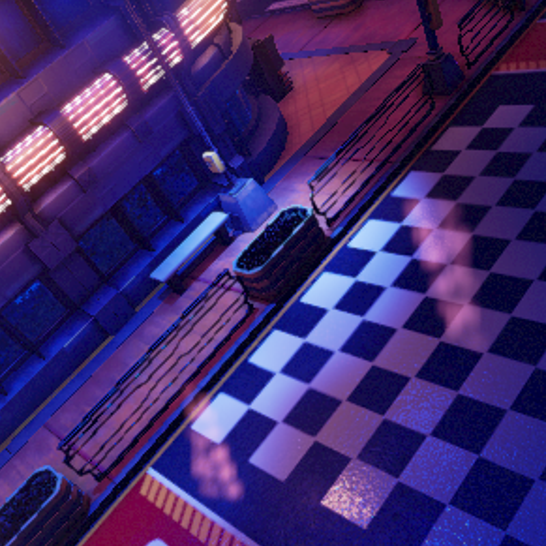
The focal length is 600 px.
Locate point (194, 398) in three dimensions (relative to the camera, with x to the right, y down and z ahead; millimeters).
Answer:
(-1590, 2645, 12183)

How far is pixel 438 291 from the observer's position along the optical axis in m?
11.6

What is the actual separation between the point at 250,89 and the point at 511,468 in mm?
16445

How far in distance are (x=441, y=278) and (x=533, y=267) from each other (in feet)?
5.65

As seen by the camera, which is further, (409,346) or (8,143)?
(8,143)

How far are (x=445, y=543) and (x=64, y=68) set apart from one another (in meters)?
12.1

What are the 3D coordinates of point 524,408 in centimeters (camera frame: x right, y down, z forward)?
(389, 210, 879)

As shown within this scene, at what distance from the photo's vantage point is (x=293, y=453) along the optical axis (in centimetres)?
1016

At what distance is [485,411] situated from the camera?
9055mm

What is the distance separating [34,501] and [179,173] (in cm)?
936

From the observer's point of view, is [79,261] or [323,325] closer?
[323,325]

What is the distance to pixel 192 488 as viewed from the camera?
10576 millimetres

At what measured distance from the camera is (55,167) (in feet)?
44.2

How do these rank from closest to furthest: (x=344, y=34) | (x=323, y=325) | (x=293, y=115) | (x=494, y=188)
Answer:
(x=323, y=325)
(x=494, y=188)
(x=293, y=115)
(x=344, y=34)

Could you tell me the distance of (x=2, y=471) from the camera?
13.2 m

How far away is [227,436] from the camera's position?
36.7 feet

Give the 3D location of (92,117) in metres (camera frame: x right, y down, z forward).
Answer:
(-3.72, -3.11, 13.60)

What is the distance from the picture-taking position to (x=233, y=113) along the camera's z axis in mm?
18142

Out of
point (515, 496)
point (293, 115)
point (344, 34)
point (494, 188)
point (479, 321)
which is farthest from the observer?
point (344, 34)

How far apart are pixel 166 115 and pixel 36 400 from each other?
24.8 feet

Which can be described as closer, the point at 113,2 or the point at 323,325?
the point at 323,325

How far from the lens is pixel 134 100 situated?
14.2 metres

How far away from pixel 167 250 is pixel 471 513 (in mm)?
10696
